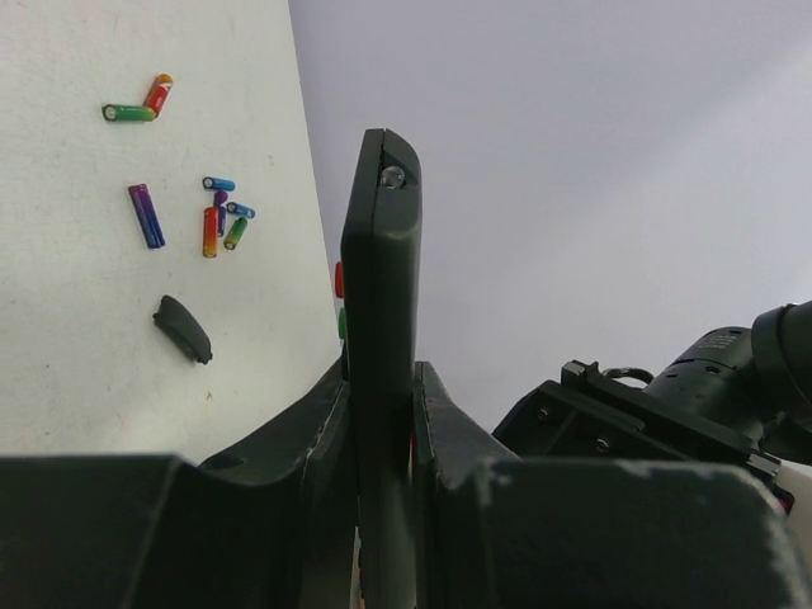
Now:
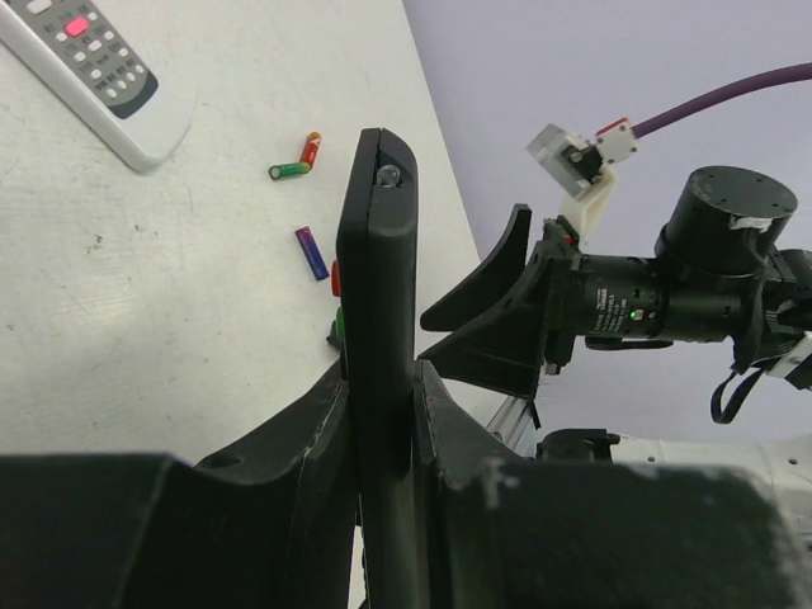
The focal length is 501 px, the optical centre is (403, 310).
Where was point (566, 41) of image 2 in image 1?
[439, 45]
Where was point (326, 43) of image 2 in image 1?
out of view
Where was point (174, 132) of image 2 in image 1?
out of view
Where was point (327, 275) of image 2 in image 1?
[162, 244]
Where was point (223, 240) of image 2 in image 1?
[31, 185]
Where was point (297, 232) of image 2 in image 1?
[131, 189]
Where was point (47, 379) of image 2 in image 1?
out of view
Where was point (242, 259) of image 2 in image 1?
[56, 212]
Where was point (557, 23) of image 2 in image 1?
[433, 25]
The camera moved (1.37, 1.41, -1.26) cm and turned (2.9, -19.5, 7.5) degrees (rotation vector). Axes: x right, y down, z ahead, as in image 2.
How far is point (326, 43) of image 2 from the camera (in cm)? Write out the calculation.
In image 1: out of view, so can't triangulate
Depth by eye ≈ 50.9 cm
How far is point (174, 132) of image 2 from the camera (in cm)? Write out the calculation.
In image 1: out of view, so can't triangulate
Depth by eye ≈ 27.9 cm
